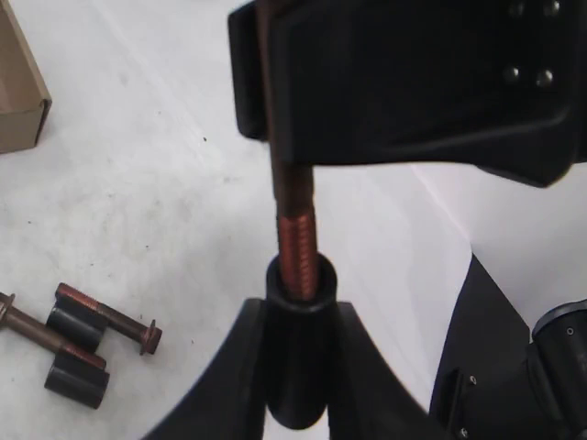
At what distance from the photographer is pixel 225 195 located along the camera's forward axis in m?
0.359

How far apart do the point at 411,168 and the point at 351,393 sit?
50.3 centimetres

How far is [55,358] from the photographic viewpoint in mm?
224

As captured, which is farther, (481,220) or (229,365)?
(481,220)

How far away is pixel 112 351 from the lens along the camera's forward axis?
0.825 ft

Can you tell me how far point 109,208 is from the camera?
29.6 cm

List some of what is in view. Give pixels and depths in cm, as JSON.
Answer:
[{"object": "bolt", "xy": [296, 237], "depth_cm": 8.8}, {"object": "black sleeve", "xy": [296, 389], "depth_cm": 10.0}]

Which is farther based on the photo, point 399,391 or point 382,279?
point 382,279

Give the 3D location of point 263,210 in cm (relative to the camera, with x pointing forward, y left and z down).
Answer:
(37.4, 2.5, 0.8)

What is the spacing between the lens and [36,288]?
9.64 inches

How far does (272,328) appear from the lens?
0.097 m

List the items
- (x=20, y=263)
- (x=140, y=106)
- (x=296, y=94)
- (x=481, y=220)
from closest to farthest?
(x=296, y=94) < (x=20, y=263) < (x=140, y=106) < (x=481, y=220)

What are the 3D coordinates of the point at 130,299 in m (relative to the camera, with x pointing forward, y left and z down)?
(0.270, 0.097, 0.059)

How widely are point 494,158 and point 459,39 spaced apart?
0.074 feet

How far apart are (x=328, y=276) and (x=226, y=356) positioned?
27 mm

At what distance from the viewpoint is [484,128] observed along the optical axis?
0.078m

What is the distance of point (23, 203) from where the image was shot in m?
0.266

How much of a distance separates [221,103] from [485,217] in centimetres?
32.7
